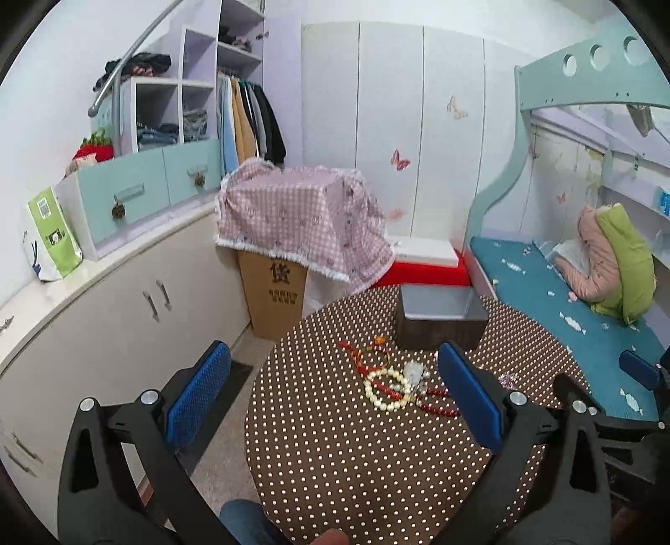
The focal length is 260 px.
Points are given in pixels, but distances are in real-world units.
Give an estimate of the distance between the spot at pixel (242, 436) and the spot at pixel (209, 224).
Around 906 millimetres, point to point.
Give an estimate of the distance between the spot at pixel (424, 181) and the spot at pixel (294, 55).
Around 1163 millimetres, point to point.
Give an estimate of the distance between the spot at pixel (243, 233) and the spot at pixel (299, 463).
Around 997 millimetres, point to point.
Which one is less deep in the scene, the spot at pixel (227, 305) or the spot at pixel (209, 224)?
The spot at pixel (209, 224) is nearer the lens.
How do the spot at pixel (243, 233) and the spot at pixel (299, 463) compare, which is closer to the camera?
The spot at pixel (299, 463) sits closer.
